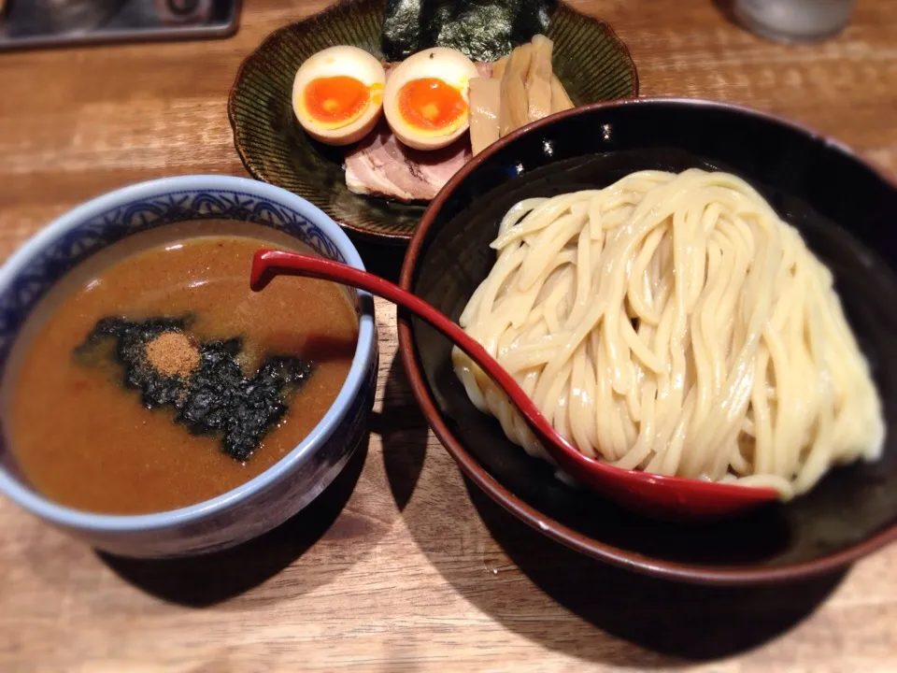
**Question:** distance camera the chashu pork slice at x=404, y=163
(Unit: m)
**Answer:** 0.41

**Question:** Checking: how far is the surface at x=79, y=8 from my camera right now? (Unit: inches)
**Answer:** 19

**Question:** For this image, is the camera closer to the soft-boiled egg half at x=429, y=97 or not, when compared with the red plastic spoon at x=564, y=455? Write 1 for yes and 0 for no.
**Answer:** 0

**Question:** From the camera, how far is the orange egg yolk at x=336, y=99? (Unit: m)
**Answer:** 0.42

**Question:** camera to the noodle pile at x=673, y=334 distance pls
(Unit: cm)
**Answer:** 30

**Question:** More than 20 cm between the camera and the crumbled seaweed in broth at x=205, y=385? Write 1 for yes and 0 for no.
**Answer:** 1

